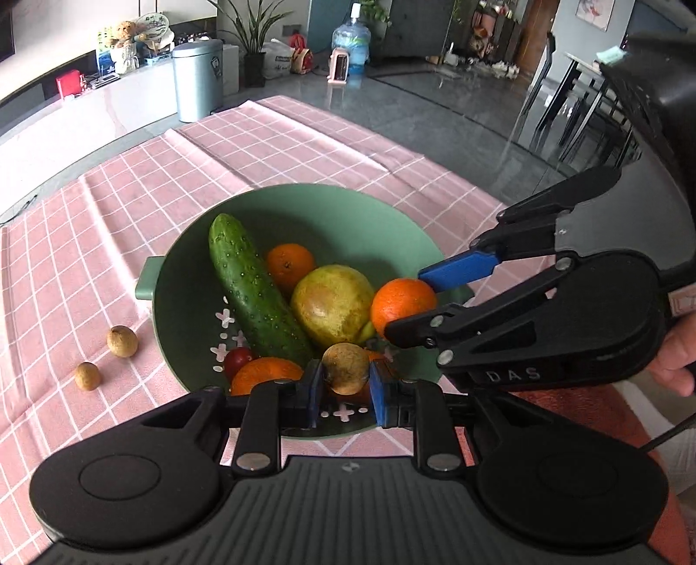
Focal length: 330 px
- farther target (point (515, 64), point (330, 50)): point (515, 64)
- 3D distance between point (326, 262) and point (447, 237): 15.6 cm
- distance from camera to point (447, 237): 36.1 cm
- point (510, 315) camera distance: 11.4 cm
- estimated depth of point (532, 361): 8.5 cm
